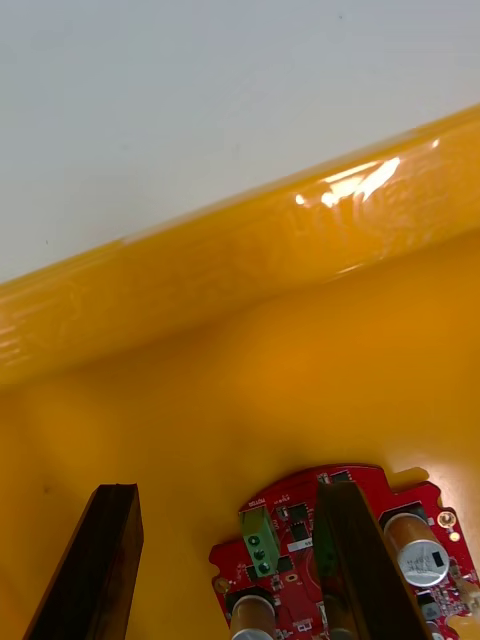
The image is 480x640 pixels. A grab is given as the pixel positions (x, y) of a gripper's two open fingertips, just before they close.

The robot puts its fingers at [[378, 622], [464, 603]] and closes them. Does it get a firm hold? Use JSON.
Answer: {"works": false, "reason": "misses"}

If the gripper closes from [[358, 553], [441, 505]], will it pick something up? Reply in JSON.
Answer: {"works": false, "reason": "slips"}

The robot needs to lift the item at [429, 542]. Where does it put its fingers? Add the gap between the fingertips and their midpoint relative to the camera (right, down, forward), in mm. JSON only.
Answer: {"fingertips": [[366, 568], [473, 528]], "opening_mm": 36, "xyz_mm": [61, 77, 125]}

